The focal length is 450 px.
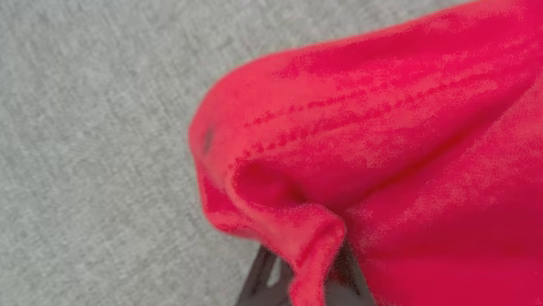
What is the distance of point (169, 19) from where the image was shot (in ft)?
0.356

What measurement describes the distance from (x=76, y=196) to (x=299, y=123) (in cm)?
6.0

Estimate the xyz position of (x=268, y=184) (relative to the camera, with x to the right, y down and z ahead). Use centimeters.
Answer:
(-0.1, 0.6, 8.5)

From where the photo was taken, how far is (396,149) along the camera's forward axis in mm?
85

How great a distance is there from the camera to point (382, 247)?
8.8 centimetres

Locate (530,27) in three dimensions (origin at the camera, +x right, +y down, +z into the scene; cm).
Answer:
(5.1, -2.5, 8.7)

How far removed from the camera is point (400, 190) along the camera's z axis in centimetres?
8.7

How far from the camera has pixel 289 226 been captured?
81 millimetres

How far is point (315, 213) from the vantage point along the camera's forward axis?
0.083 meters

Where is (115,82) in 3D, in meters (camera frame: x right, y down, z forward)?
(-0.037, -0.016, 0.110)

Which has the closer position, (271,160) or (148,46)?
(271,160)

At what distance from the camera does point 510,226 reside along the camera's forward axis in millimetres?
80

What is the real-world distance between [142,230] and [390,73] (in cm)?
6.5

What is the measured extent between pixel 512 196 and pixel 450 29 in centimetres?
3.5

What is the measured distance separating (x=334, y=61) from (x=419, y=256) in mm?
43

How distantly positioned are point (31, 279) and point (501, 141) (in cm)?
11.1

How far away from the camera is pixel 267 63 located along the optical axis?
0.093 meters

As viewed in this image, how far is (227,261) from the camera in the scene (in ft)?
0.326

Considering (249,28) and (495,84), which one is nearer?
(495,84)

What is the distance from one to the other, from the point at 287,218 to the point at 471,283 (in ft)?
0.129
